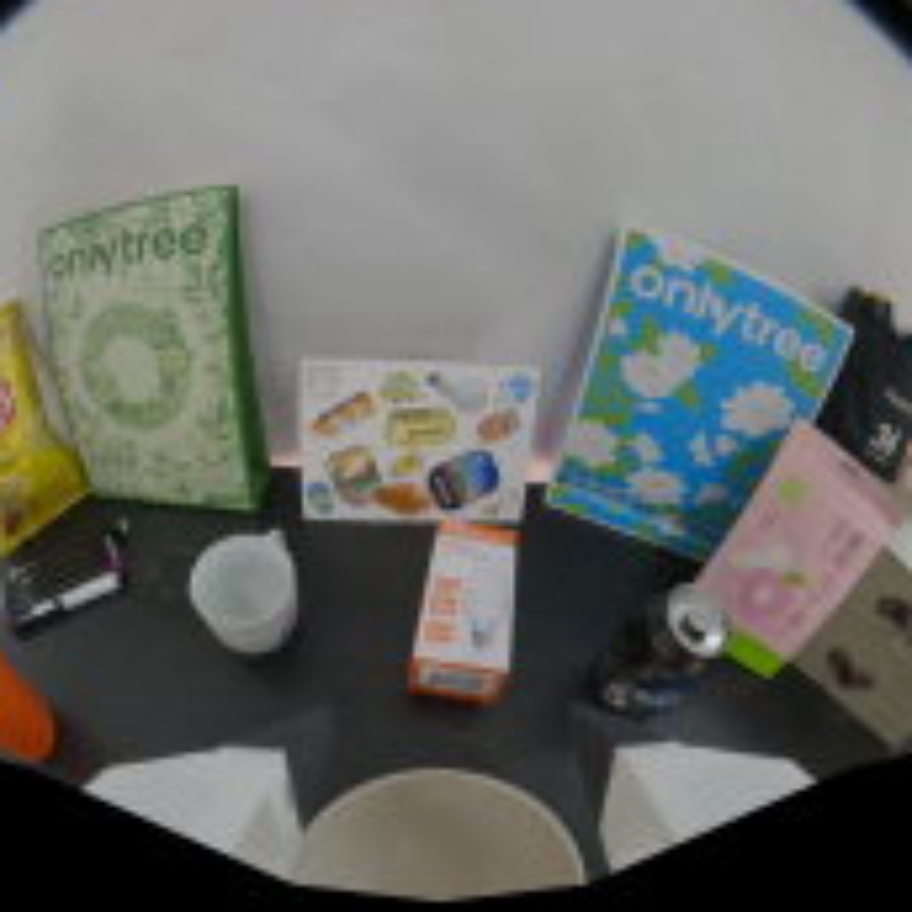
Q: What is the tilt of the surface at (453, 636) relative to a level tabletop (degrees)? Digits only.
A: 3
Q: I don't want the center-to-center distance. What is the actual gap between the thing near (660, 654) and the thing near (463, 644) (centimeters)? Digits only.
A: 6.4
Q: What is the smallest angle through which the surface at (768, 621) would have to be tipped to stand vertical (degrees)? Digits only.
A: 12
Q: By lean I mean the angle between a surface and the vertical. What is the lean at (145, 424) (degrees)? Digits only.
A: 6
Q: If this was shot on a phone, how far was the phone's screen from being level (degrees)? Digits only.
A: 51
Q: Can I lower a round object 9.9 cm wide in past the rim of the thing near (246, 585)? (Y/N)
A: N.
